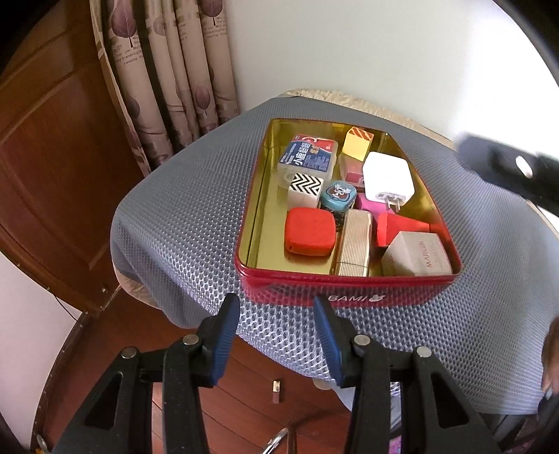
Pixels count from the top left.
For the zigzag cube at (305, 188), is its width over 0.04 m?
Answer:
no
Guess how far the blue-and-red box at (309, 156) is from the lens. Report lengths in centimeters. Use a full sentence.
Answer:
From where the picture was taken, the blue-and-red box at (309, 156) is about 21.9 cm away.
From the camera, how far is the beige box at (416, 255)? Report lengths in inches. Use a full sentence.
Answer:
The distance from the camera to the beige box at (416, 255) is 5.1 in.
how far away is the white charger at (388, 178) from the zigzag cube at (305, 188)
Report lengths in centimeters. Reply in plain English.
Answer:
Straight-line distance, the zigzag cube at (305, 188) to the white charger at (388, 178): 8.2 cm.
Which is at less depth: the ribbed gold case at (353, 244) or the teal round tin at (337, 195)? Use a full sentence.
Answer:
Of the two, the ribbed gold case at (353, 244) and the teal round tin at (337, 195), the one nearest the camera is the ribbed gold case.
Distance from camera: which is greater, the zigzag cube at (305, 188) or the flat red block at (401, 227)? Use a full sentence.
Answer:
Of the zigzag cube at (305, 188) and the flat red block at (401, 227), the one farther from the camera is the zigzag cube.
